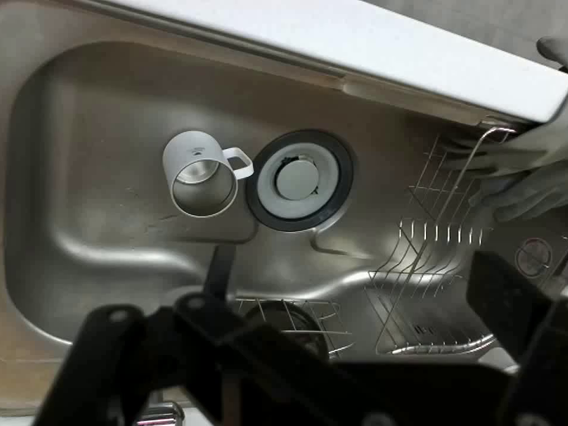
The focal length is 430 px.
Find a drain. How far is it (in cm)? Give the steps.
Location: (299, 185)
Edge pixels: (283, 231), (316, 130)
Apparent span = √((316 - 283)² + (231 - 130)²) = 106 px
Actual span ≈ 18.5 cm
Distance from the camera = focal length × actual span / apparent span = 430 × 18.5 / 106 = 75.0 cm
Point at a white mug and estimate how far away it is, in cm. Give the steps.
Location: (202, 175)
Edge pixels: (164, 148), (235, 197)
Apparent span = √((235 - 164)² + (197 - 148)²) = 86 px
Actual span ≈ 11.7 cm
Distance from the camera = focal length × actual span / apparent span = 430 × 11.7 / 86 = 58.5 cm
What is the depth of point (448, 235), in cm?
79.5
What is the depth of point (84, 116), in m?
0.548
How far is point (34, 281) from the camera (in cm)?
53.4
